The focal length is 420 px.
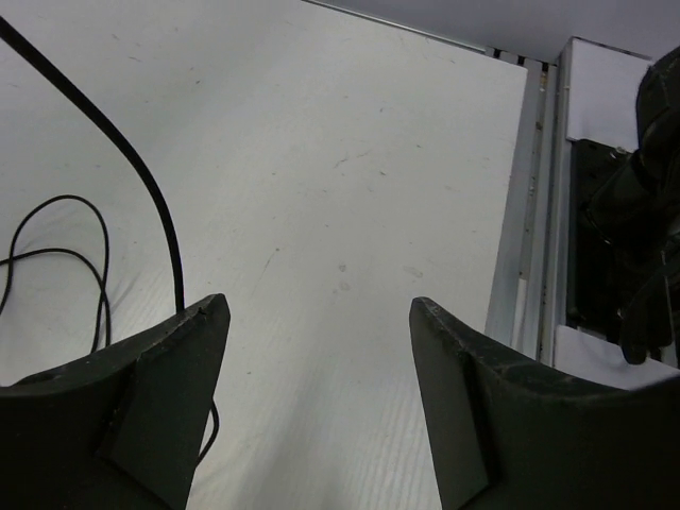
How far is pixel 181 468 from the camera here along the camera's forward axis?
0.11m

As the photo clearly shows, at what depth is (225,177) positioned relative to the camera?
33.0 centimetres

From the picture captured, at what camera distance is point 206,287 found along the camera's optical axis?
0.28 m

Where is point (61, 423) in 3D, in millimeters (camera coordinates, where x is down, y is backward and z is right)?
(25, -62, -41)

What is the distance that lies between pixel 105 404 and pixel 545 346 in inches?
11.33

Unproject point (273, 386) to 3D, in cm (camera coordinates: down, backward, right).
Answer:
(7.6, -24.8, -3.5)

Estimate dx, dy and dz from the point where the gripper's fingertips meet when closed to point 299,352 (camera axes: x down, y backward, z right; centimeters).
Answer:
(4.1, -11.1, -1.5)

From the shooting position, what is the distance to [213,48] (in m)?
0.42

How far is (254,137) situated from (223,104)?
0.167ft

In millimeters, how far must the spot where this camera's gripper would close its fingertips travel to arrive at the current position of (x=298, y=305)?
131

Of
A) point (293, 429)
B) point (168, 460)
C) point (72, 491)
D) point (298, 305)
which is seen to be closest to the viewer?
point (72, 491)

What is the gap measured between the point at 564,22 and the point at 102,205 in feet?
1.75

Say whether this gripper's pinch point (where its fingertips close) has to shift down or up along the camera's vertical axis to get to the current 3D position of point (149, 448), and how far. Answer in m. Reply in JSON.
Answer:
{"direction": "down", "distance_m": 0.025}

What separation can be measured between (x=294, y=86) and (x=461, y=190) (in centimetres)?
18.8

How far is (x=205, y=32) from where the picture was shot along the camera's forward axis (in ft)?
1.42

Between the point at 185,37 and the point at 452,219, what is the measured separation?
32.7 cm

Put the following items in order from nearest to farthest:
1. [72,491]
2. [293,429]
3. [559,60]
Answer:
[72,491]
[293,429]
[559,60]

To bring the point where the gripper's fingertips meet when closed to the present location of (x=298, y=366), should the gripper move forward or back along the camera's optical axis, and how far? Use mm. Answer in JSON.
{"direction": "forward", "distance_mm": 107}

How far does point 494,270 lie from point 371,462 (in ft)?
0.54

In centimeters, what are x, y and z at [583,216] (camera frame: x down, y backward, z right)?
(-3.5, -33.9, 20.6)

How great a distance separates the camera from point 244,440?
0.23 meters

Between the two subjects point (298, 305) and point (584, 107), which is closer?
point (298, 305)

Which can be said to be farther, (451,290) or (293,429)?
(451,290)

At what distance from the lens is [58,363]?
0.24 meters

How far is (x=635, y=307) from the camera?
272mm

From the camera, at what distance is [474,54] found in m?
0.47
